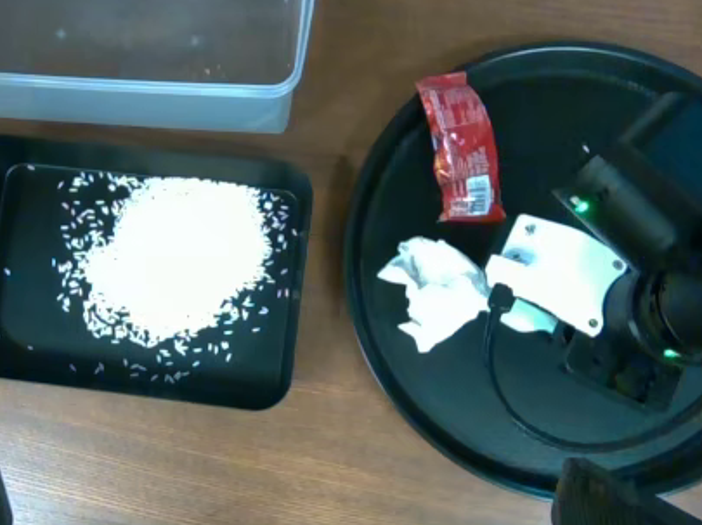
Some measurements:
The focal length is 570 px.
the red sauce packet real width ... 4.6 cm
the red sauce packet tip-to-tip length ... 12.0 cm
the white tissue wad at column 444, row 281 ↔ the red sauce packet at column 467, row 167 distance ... 9.0 cm
